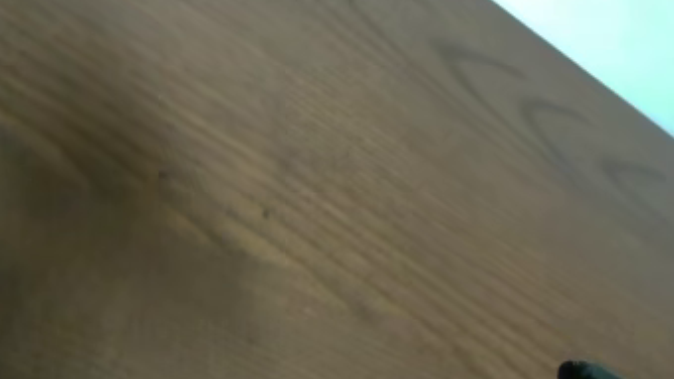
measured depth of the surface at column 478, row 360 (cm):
42.2
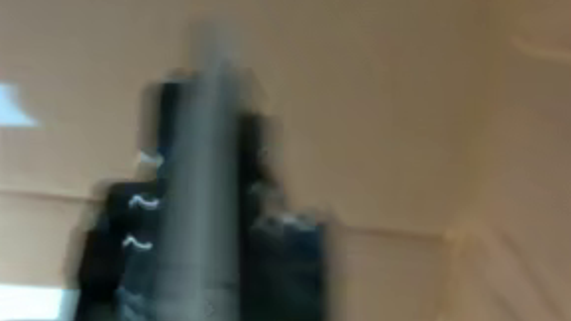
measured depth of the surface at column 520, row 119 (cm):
62.7
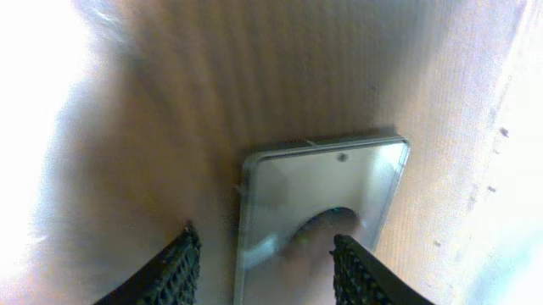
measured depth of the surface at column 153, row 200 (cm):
8.4
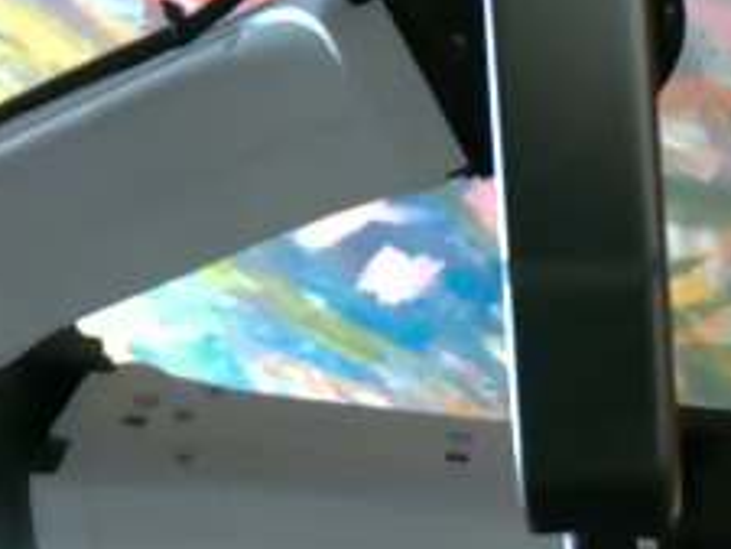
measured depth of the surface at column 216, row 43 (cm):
27.2
